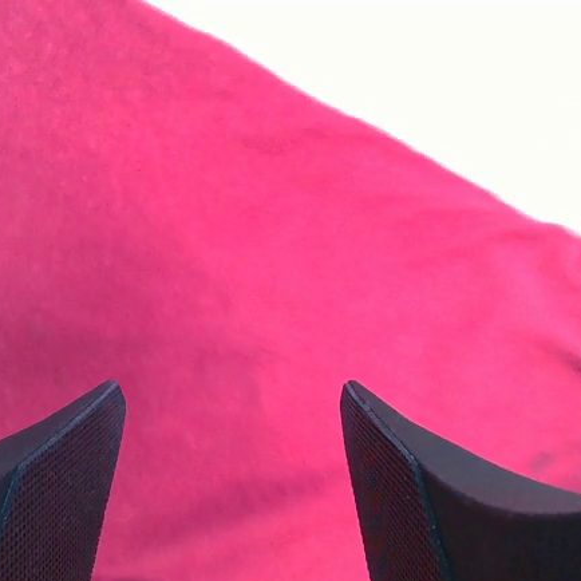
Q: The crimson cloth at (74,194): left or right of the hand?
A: left
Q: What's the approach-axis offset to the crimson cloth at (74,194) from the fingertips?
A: 9.1 centimetres
